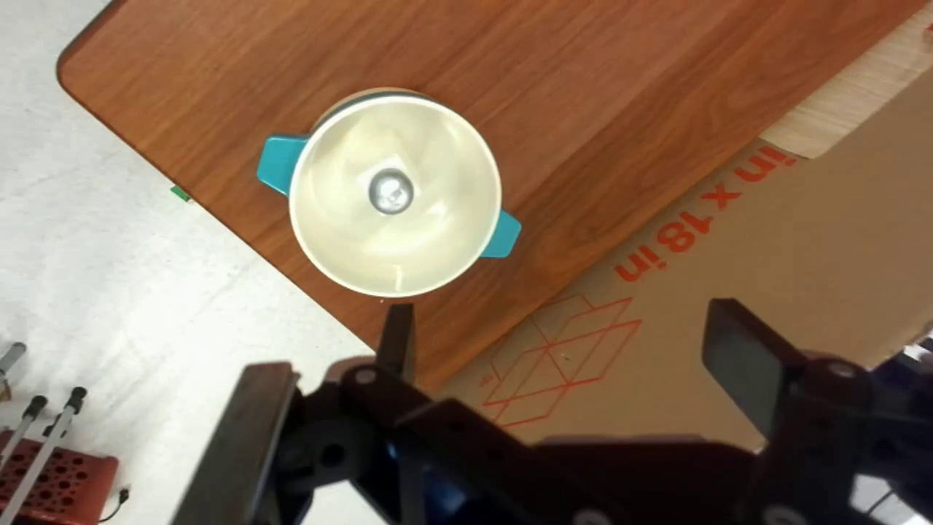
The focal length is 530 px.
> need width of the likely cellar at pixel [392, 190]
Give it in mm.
I'd put it at 24 mm.
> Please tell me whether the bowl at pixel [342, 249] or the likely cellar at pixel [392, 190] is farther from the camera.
The bowl lies farther out.
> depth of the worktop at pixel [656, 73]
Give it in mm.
Its depth is about 382 mm.
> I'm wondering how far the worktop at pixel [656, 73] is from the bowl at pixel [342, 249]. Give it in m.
I get 0.254 m.
